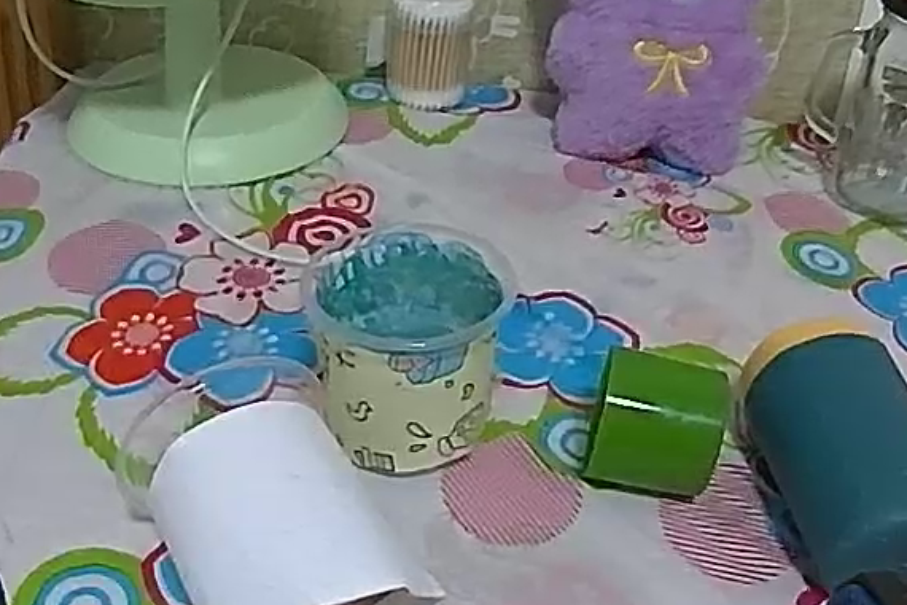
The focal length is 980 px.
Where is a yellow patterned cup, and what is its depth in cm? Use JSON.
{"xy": [409, 352], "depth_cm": 32.9}
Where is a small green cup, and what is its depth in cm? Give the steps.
Pixel: (659, 417)
Edge pixels: (644, 496), (669, 350)
Size in the image = √((669 - 644)² + (496 - 350)²) = 148 px
True size ≈ 5.6 cm
Distance from the camera = focal length × true size / size in the image = 980 × 5.6 / 148 = 37.1 cm
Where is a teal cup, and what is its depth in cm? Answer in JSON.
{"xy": [856, 456], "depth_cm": 32.2}
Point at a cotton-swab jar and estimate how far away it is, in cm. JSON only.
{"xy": [430, 42], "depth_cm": 62.2}
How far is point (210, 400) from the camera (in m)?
0.400
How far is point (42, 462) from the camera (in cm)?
36.2
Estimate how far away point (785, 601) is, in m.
0.325
